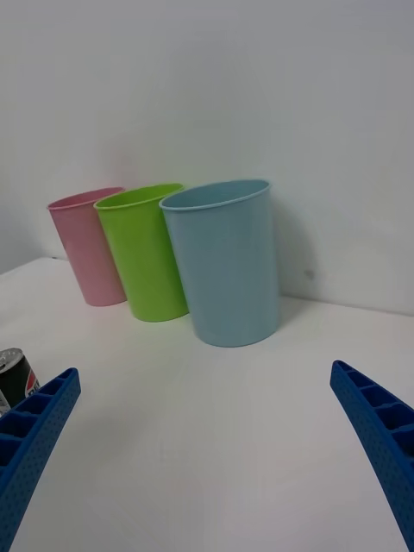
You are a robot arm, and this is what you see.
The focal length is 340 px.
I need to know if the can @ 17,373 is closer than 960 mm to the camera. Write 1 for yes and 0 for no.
1
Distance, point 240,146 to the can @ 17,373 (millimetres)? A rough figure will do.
~462 mm
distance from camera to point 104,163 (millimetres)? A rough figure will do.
~764 mm
